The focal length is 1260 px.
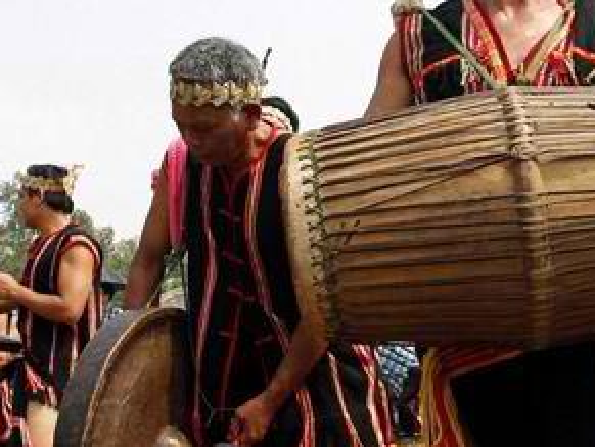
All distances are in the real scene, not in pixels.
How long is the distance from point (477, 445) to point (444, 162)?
2.18 ft

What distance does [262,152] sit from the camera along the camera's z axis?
136 inches

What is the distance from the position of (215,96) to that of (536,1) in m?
0.81

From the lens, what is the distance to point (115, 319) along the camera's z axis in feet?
9.83

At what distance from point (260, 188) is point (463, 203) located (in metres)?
1.17

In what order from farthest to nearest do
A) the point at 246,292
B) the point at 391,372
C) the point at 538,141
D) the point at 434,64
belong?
the point at 391,372, the point at 246,292, the point at 434,64, the point at 538,141

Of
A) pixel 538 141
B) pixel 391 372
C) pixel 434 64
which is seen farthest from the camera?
pixel 391 372

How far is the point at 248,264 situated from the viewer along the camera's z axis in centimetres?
341

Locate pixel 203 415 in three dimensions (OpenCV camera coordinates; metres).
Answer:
(-0.25, 0.50, 3.31)

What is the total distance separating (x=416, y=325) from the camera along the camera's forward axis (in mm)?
2368

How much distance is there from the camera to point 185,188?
140 inches

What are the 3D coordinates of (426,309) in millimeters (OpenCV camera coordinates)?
(233, 156, 2339)

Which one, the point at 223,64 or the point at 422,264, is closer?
the point at 422,264

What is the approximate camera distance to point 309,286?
2.36 meters

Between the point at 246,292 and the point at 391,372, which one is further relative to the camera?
the point at 391,372

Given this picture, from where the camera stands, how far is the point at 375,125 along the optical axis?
2.47 m

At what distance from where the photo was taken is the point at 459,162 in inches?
90.8

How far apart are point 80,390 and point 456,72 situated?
3.52ft

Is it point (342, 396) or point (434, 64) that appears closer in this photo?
point (434, 64)

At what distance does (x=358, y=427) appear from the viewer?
365 centimetres

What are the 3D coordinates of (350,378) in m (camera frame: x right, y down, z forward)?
(0.15, 0.45, 3.73)

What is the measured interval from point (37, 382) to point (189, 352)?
9.16ft

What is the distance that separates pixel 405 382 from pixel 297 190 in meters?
9.20
